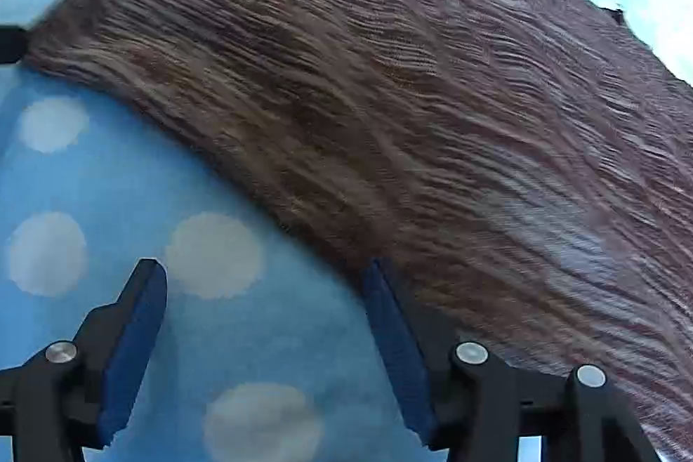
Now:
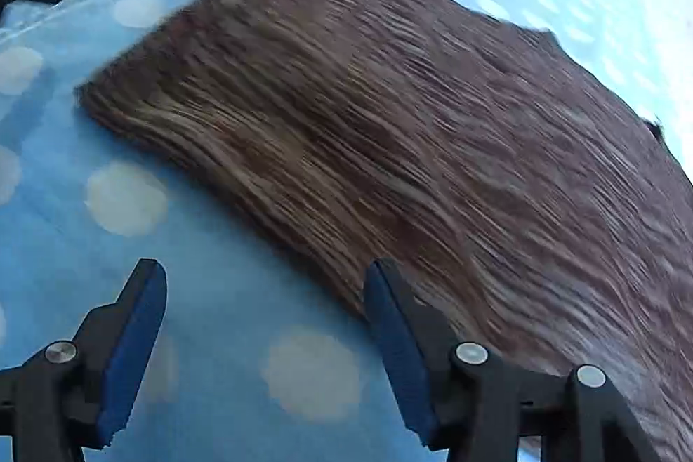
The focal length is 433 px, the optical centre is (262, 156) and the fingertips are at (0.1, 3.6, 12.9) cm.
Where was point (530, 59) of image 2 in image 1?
out of view
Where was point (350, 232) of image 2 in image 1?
[246, 120]
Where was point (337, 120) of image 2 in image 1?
[238, 29]
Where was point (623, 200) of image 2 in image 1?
[572, 75]
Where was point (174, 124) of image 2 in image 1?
[94, 58]
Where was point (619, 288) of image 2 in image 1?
[569, 160]
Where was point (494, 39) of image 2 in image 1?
out of view
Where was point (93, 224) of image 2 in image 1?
[29, 150]
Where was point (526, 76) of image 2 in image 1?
out of view
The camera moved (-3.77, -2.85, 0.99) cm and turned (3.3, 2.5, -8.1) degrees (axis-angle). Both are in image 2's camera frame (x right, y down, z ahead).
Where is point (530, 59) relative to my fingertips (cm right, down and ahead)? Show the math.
In image 1: out of view, so can't triangulate
Depth ~ 21.6 cm
Right of the camera ~ 15.9 cm
Down from the camera ~ -5.8 cm
From the fingertips = (right, down, depth) - fingertips = (15.9, -5.8, 21.6) - (0.1, 3.6, 12.9) = (15.8, -9.4, 8.7) cm
Between the fingers? no
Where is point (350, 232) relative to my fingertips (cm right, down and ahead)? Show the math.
In image 1: (246, 120)
Lens distortion: small
With the camera's turn undone = (246, 120) rotated by (-3.3, -2.5, 8.1) degrees = (231, 142)
Disparity in x = 231 - 350 = -119 px
Pixels from centre = 231 - 262 = -31 px
Depth = (focal length * move right - pixels from centre * move ahead) / disparity = (433 * (-3.77) - (-31) * 0.99) / (-119) = (-1632.41 - (-30.69)) / (-119) = -1601.72 / (-119) = 13.5 cm
Right of the camera = (x - centre x) * depth / focal length = (350 - 262) * 13.5 / 433 = 2.7 cm
Down from the camera = (y - centre y) * depth / focal length = (232 - 156) * 13.5 / 433 = 2.4 cm
From the fingertips = (right, down, depth) - fingertips = (2.7, 2.4, 13.5) - (0.1, 3.6, 12.9) = (2.6, -1.2, 0.6) cm
Between the fingers? maybe
